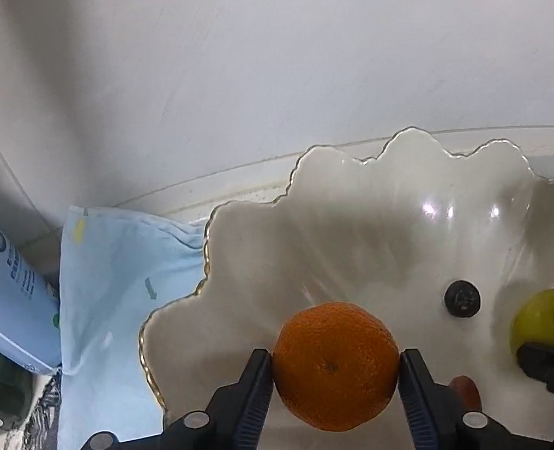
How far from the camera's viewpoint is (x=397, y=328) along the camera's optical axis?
6.49 inches

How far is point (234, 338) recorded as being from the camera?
5.69 inches

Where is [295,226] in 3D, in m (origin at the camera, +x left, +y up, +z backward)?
(-0.010, -0.001, -0.174)

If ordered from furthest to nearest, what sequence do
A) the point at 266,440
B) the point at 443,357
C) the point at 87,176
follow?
the point at 87,176 > the point at 443,357 > the point at 266,440

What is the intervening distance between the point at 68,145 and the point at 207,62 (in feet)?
0.29

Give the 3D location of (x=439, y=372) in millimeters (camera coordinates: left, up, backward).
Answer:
(-81, -74, -144)

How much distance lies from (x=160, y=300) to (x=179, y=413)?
102 millimetres

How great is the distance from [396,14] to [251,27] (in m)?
0.07

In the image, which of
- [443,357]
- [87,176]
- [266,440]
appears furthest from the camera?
[87,176]

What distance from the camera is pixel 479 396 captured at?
0.12 m

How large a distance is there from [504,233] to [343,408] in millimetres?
153

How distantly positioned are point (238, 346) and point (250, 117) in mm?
118

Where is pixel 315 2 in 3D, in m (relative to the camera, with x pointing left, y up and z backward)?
(-0.013, 0.109, -0.137)

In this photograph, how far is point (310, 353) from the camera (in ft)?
0.33

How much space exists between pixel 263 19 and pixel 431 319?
17.9cm

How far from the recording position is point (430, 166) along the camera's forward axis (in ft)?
0.60

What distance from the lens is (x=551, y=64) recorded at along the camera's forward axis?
0.541 feet

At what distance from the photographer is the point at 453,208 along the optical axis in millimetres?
182

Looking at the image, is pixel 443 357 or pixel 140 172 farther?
pixel 140 172

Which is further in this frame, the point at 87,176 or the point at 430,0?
the point at 87,176

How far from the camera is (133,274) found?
7.86 inches

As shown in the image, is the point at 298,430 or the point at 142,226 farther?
the point at 142,226

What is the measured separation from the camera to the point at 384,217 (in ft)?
0.61
